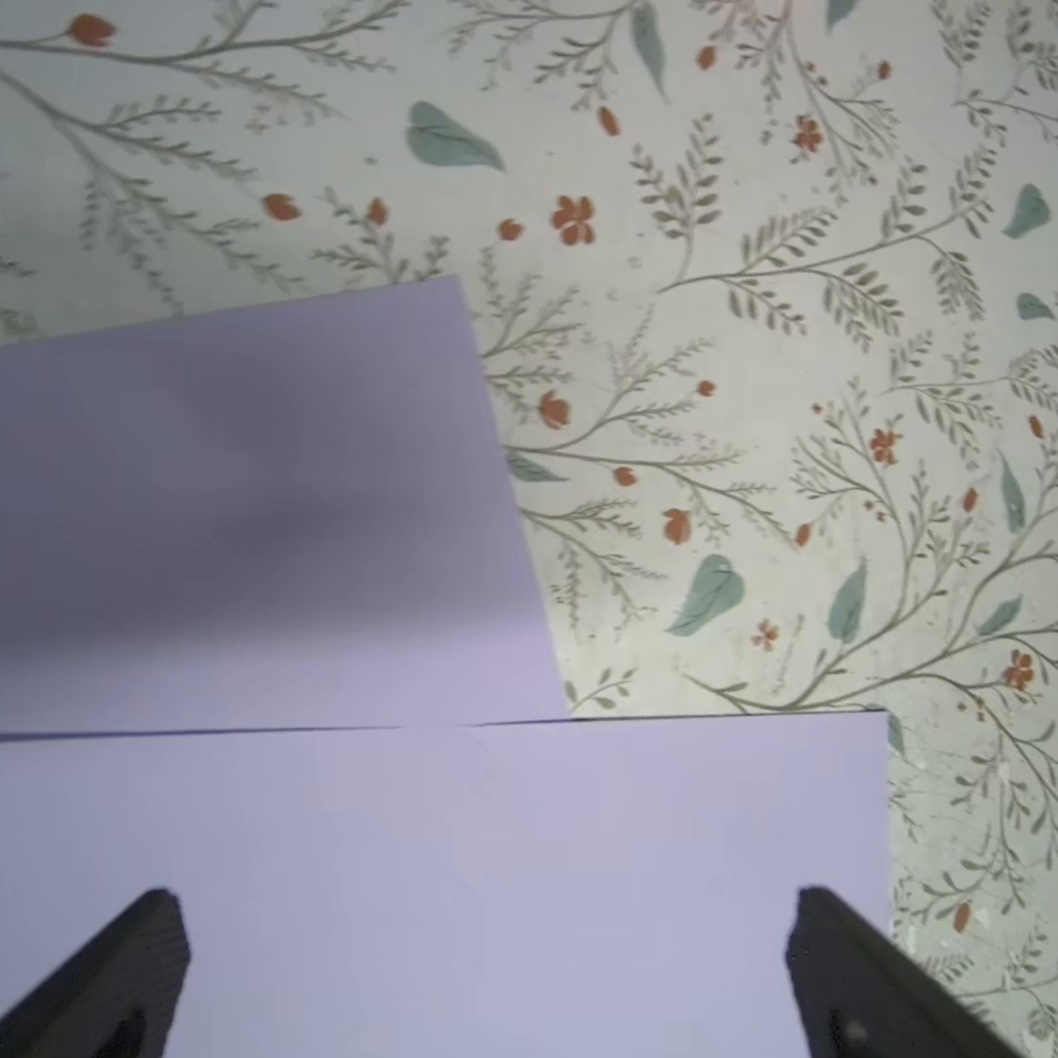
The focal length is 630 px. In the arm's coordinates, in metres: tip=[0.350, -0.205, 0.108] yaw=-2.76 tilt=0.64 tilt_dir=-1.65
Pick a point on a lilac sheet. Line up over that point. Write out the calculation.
Lilac sheet: at (71, 507)
Where the gripper would land: (382, 776)
Error right in the picture: about -0.082 m
Error up in the picture: about 0.070 m
Picture right, in the arm's axes = (cos(yaw), sin(yaw)) = (cos(-2.76), sin(-2.76)) = (-0.928, -0.372)
Picture up, in the arm's axes = (-sin(yaw), cos(yaw)) = (0.372, -0.928)
Move = error right * picture right + error up * picture up = -0.082 * (-0.928, -0.372) + 0.070 * (0.372, -0.928) = (0.102, -0.034) m
Target = tip + move = (0.350, -0.205) + (0.102, -0.034) = (0.452, -0.239) m
Distance to move = sqrt(0.102^2 + (-0.034)^2) = 0.108 m
Already lined up (within 0.02 m)? 0.108 >= 0.02, so no
